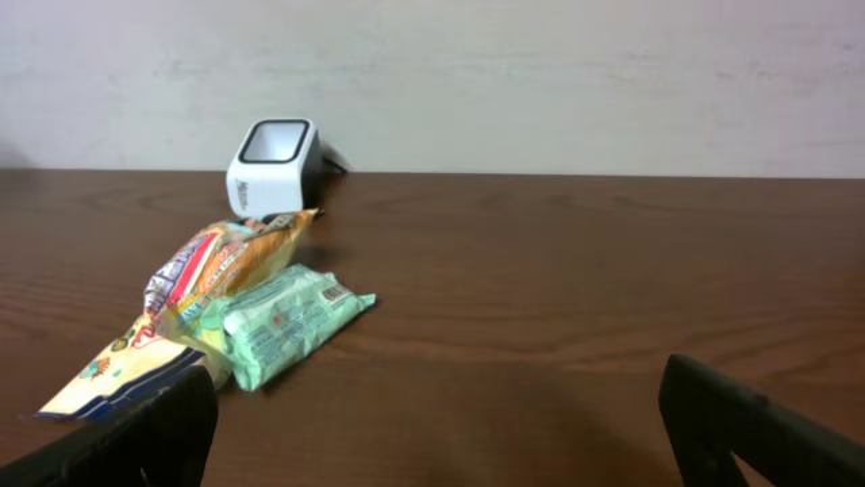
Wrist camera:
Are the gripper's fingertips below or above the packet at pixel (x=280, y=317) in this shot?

In the shot, the gripper's fingertips are below the packet at pixel (x=280, y=317).

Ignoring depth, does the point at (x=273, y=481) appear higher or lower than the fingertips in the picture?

The point at (x=273, y=481) is lower in the picture.

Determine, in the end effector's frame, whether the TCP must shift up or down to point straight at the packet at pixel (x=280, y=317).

Move down.

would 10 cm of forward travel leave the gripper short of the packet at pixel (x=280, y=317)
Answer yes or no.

yes

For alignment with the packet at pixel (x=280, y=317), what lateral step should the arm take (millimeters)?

Maybe 107 mm left.

